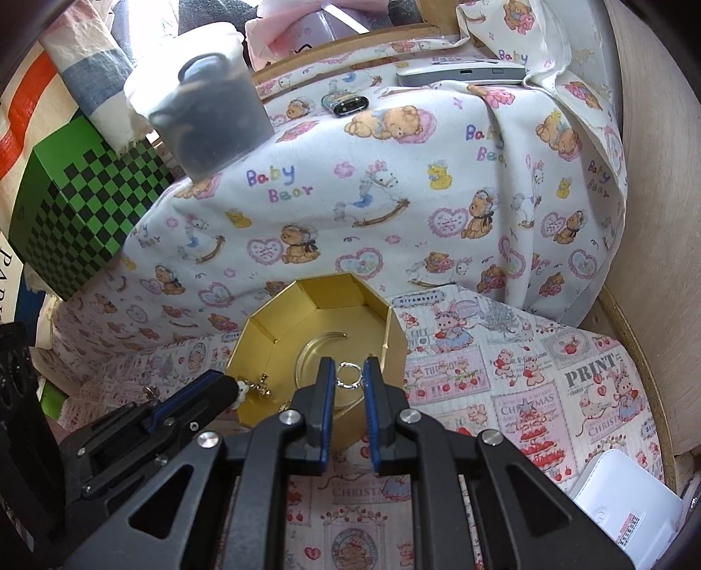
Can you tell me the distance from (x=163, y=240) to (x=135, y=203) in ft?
0.229

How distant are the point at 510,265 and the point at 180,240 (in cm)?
25.4

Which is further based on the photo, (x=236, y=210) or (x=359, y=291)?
(x=359, y=291)

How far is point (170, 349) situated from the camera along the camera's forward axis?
274 mm

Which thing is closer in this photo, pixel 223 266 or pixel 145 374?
pixel 223 266

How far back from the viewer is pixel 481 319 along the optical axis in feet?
0.612

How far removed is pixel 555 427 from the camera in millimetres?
120

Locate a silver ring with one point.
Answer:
(349,375)

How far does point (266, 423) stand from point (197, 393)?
72 millimetres

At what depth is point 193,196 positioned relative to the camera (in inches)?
5.86

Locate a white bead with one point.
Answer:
[245,388]

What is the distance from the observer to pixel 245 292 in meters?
0.220

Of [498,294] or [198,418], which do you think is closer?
[198,418]

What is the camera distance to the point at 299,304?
0.731 ft

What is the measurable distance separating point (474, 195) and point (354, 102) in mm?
96

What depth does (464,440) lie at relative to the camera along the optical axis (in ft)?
0.231

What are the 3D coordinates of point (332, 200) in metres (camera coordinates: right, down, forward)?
(-0.010, -0.057, 0.154)

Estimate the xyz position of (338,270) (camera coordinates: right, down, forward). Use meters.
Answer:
(-0.008, -0.020, 0.206)

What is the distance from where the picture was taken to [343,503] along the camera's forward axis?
0.124 m
